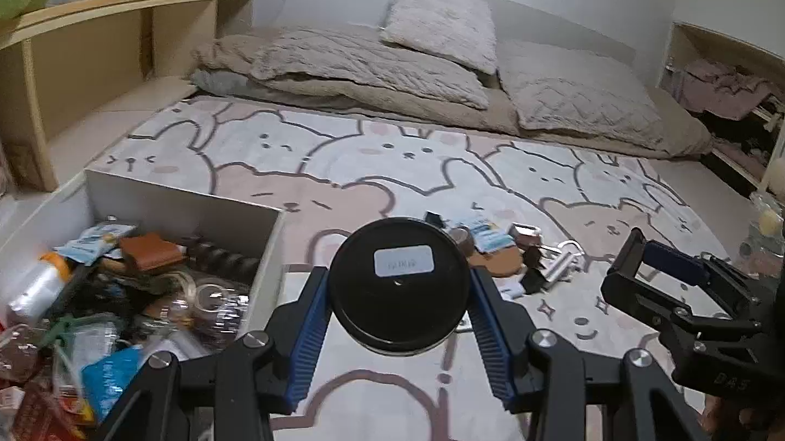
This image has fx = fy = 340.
the round black lid measured width: 1.9 inches.
